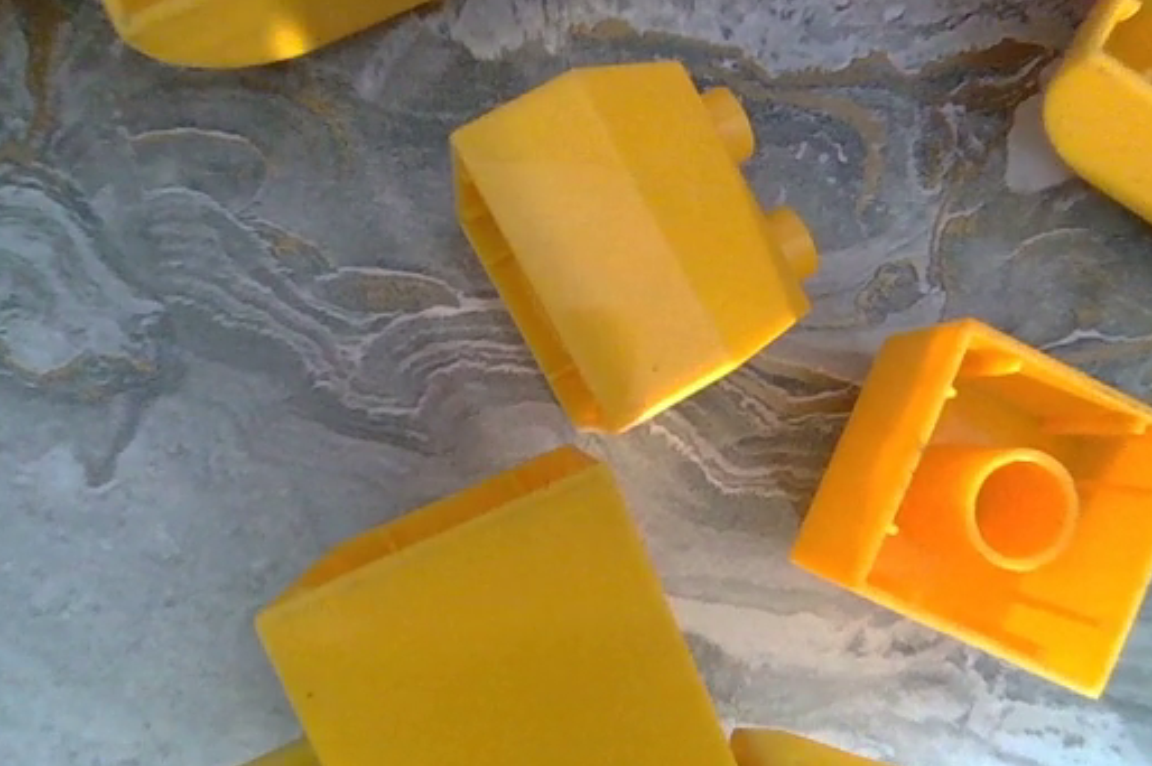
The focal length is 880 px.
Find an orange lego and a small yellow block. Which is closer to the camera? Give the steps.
Orange lego: at (1000, 498), depth ≈ 9.9 cm
Small yellow block: at (487, 675), depth ≈ 7.1 cm
Compare the depths: 7.1 < 9.9
Answer: small yellow block
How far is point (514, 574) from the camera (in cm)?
7.1
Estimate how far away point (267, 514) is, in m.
0.11
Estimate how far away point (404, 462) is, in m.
0.11
